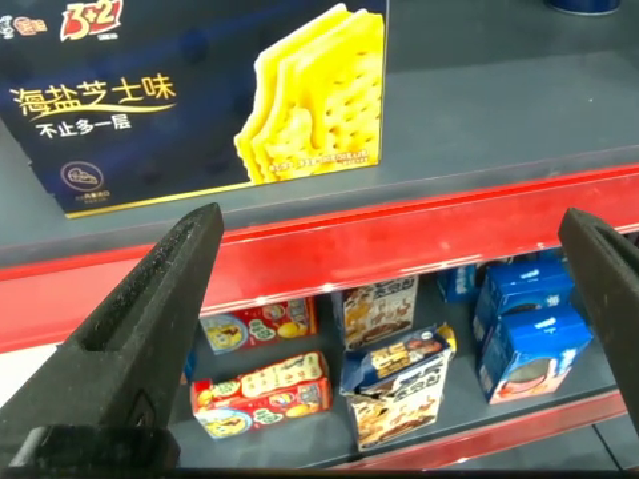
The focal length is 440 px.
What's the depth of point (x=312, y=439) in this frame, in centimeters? Maybe 53.8 centimeters.
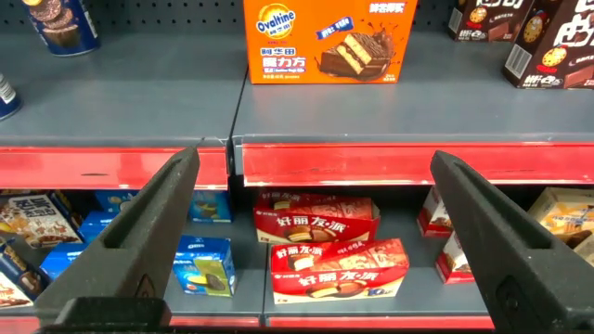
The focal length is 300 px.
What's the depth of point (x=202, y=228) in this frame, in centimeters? Maybe 62.1 centimeters.
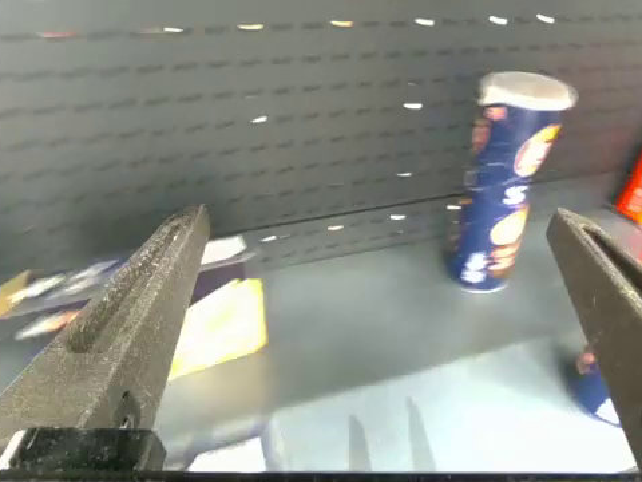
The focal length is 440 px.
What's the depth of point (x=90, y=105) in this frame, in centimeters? Maybe 29.8 centimeters.
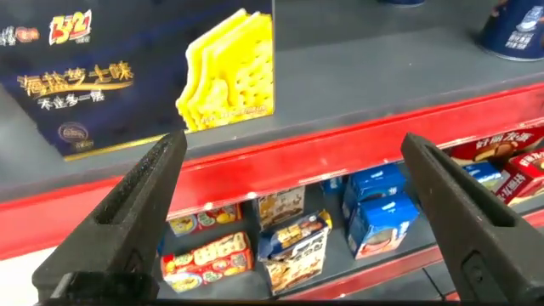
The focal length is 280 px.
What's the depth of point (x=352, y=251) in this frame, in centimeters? Maybe 55.9 centimeters.
